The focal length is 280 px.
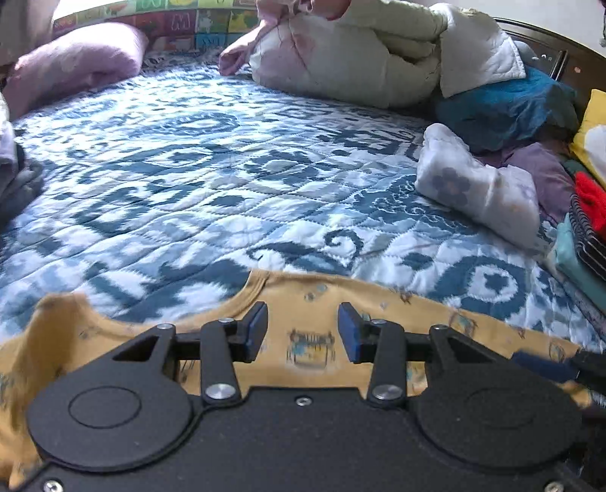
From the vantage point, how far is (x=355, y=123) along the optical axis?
576 mm

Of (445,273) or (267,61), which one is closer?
(445,273)

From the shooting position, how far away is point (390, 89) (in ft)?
2.168

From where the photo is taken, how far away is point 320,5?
18.15 inches

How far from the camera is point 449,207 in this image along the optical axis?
0.368m

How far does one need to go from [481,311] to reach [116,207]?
1.281ft

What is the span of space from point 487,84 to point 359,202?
662 millimetres

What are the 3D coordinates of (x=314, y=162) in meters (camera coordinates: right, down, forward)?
(0.014, -0.118, 0.397)

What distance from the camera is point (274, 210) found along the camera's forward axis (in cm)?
29.5

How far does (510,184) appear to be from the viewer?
33.1cm

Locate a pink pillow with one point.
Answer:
[75, 60]

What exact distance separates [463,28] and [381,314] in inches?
35.42

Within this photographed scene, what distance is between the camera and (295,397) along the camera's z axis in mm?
60

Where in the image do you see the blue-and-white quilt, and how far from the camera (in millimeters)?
(190, 170), 328 millimeters

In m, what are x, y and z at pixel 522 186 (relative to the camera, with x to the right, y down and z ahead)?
(0.335, -0.089, 0.335)

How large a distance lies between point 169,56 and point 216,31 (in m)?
0.285

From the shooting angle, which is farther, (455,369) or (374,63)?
(374,63)

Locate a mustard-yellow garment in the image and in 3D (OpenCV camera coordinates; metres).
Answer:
[303,290], at (-0.001, 0.036, 0.216)

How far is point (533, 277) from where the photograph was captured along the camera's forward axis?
27.8 cm
